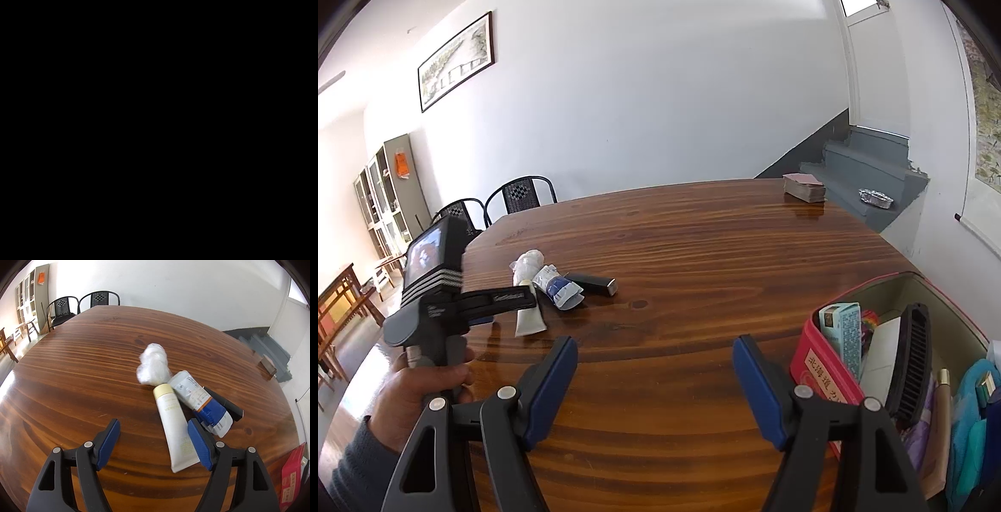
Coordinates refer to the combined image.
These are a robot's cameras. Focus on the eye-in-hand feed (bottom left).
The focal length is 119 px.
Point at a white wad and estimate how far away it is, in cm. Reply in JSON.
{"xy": [153, 366], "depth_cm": 15.2}
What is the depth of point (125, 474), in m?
0.09
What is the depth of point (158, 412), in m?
0.15
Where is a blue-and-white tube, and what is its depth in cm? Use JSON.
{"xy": [199, 403], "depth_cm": 12.9}
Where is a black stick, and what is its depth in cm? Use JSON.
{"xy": [226, 404], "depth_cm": 14.8}
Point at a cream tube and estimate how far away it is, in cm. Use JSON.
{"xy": [174, 425], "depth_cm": 11.8}
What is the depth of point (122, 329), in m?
0.27
